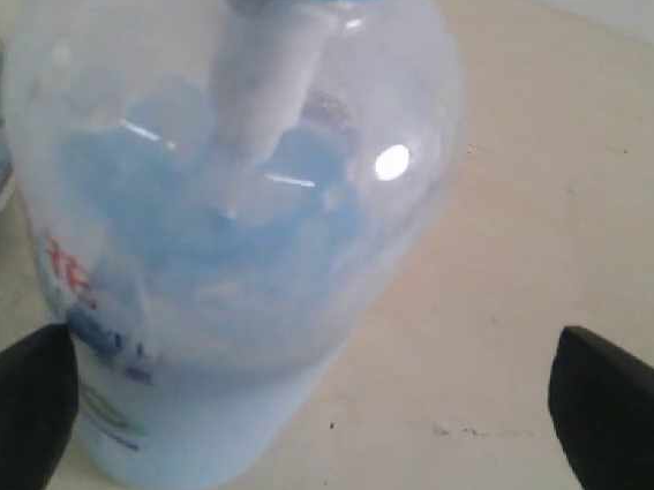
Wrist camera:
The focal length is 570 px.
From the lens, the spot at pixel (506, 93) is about 16 in away.
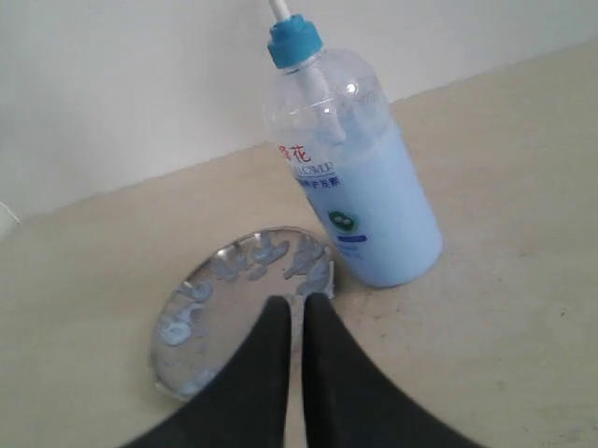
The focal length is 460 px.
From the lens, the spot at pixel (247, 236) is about 20 in away.
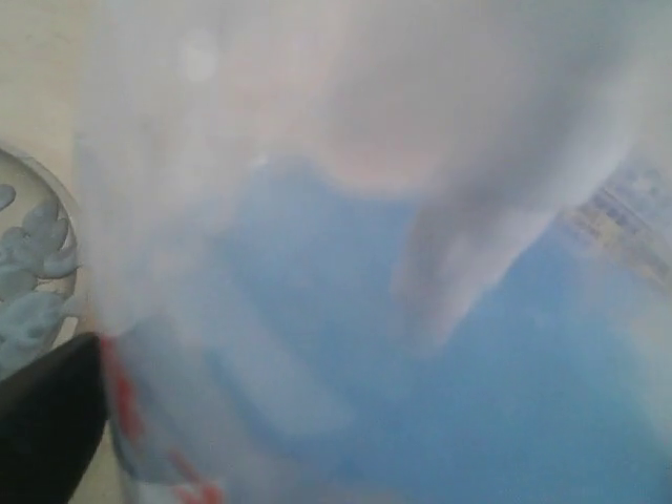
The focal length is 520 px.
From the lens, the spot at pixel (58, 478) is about 4 in away.
